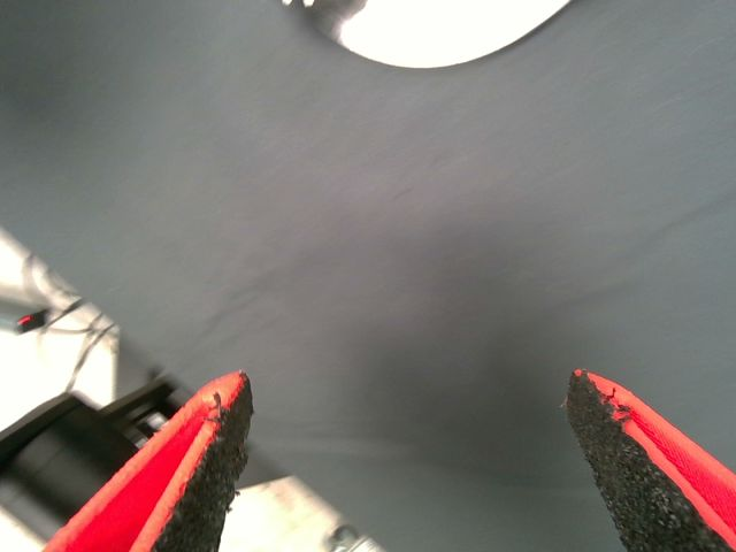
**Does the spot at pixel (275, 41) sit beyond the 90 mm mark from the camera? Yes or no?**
yes

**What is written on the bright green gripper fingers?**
The fingers are red and black, with no visible writing.

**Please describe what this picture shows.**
The picture shows two gripper fingers over a dark grey surface, with a bright white curved object at the top edge and black equipment and cables at the left.

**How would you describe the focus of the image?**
Much of the scene is blurry, particularly the background at the left.

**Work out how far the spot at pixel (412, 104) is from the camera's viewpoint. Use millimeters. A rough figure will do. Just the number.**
181

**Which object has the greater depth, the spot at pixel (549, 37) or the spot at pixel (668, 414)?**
spot at pixel (668, 414)

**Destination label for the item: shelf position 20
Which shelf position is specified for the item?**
Shelf position 20

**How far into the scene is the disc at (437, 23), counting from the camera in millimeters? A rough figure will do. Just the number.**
168

